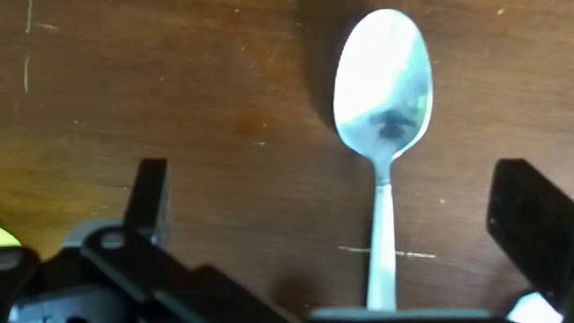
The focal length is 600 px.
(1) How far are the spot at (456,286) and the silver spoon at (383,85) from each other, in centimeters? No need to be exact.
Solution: 9 cm
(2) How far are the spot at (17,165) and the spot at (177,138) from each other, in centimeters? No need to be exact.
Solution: 6 cm
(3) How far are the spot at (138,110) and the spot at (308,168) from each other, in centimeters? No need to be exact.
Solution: 7 cm
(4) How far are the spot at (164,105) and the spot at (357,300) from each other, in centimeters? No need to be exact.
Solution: 11 cm
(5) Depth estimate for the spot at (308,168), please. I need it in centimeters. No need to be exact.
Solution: 23 cm
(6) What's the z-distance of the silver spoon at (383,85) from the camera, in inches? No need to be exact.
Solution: 8 in
